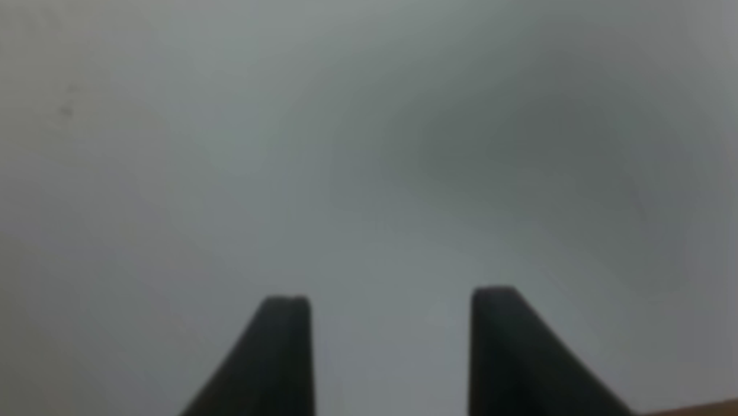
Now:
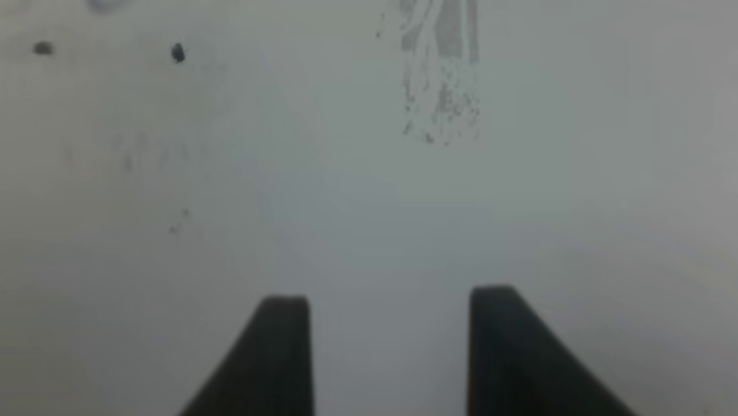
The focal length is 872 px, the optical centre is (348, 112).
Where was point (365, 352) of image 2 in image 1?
[287, 198]
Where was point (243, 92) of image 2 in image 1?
out of view
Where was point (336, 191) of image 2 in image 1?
[225, 30]
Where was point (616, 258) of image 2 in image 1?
[526, 43]
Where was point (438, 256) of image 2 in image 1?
[344, 81]
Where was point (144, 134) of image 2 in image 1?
out of view
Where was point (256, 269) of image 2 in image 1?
[159, 135]
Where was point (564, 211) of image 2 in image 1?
[468, 3]
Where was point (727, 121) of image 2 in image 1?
out of view
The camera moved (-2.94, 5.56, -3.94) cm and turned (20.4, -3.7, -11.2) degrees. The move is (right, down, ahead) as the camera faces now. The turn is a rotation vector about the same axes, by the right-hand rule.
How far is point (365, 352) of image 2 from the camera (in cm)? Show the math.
Match in image 1: (287, 198)
Lens distortion: small
Corrected for the turn = (287, 198) rotated by (-20.4, 3.7, 11.2) degrees = (291, 525)
Disparity in y = 525 - 352 = 173 px
Pixels from centre = 525 - 112 = 413 px
Depth = (focal length · move down - pixels from centre · move ahead) / disparity = (872 · 5.56 - 413 · (-3.94)) / 173 = (4848.32 - (-1627.22)) / 173 = 6475.54 / 173 = 37.4 cm
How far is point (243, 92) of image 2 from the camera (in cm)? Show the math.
Match in image 1: out of view, so can't triangulate
Estimated depth ≈ 45.6 cm
